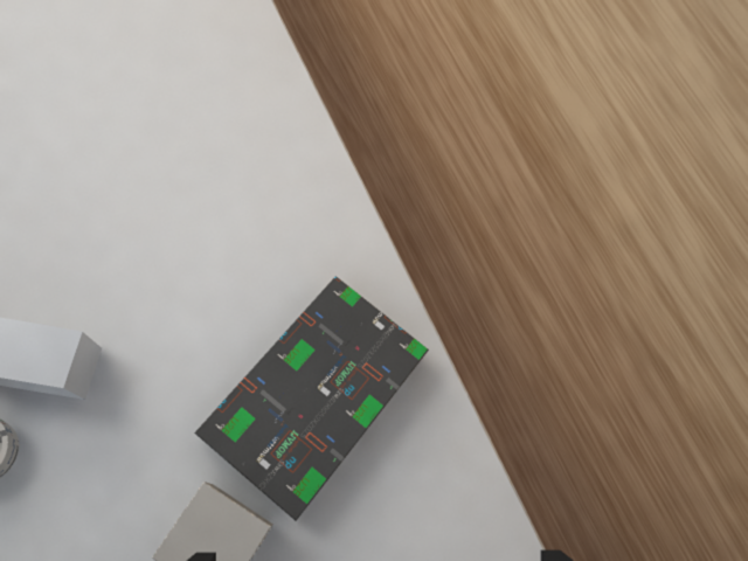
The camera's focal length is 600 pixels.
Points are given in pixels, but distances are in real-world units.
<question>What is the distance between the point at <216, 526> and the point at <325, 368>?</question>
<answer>Roughly 106 millimetres</answer>
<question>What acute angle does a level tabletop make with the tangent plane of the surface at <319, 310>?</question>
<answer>Roughly 0°</answer>
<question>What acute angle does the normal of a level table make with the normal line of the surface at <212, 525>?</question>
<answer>Roughly 0°</answer>
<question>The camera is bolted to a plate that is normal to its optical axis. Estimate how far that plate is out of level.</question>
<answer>Roughly 22°</answer>
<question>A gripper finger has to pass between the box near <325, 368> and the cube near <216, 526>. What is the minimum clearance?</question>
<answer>Roughly 10 millimetres</answer>
